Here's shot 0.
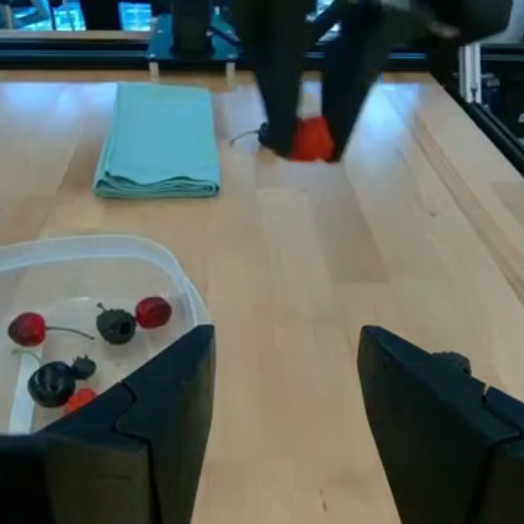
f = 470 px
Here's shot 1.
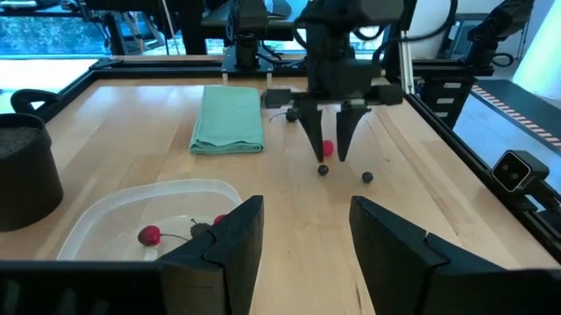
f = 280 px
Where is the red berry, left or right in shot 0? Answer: Left.
